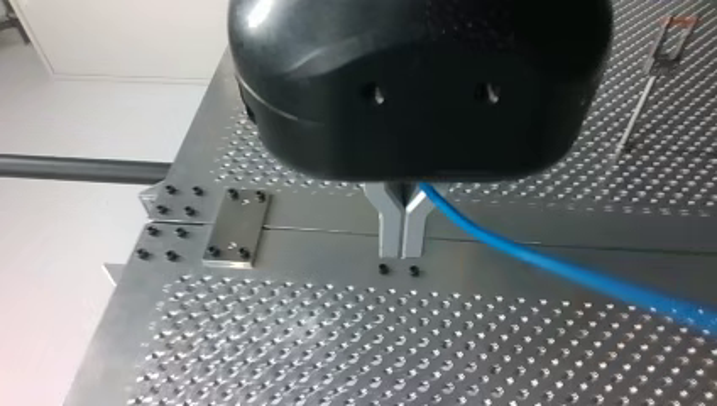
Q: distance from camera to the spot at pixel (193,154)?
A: 24.3 inches
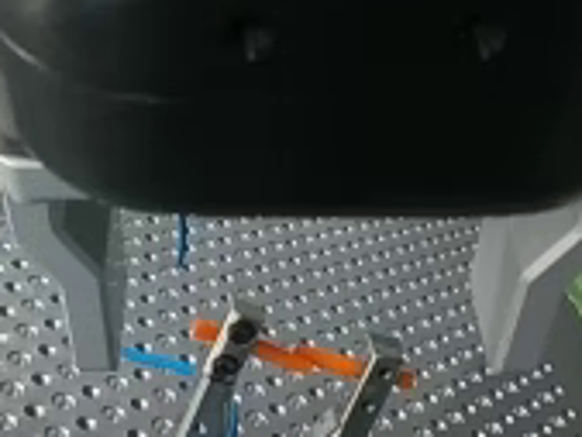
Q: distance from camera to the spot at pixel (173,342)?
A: 18.0 inches
